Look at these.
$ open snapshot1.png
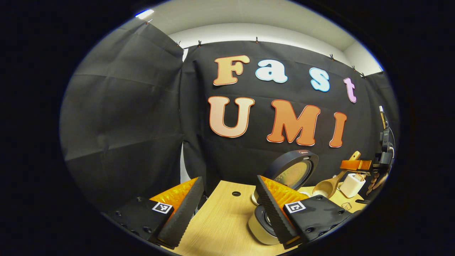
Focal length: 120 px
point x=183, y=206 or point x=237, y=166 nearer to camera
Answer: point x=183, y=206
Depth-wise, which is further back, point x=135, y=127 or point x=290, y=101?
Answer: point x=290, y=101
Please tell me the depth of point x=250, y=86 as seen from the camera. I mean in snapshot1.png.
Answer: approx. 71.7 cm
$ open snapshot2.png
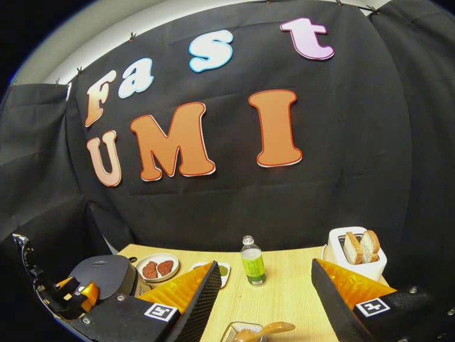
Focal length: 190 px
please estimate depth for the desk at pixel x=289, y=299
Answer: approx. 37.6 cm
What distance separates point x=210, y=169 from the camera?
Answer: approx. 69.8 cm
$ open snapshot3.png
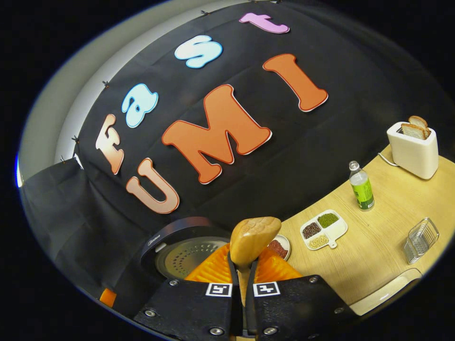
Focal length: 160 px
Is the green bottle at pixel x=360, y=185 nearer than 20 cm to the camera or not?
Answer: no
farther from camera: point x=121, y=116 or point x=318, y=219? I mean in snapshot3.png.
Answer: point x=121, y=116
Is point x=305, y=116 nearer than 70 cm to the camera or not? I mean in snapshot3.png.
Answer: yes
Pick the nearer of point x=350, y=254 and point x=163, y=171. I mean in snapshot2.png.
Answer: point x=350, y=254
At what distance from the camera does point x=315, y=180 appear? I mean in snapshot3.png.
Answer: approx. 57.5 cm
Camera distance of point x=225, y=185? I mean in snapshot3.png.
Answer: approx. 63.0 cm
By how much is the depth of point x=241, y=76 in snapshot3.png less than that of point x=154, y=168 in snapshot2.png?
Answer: 28.1 cm
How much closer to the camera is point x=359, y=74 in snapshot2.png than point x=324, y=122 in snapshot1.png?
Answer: 11.0 cm
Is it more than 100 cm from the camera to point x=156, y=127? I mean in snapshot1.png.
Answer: no
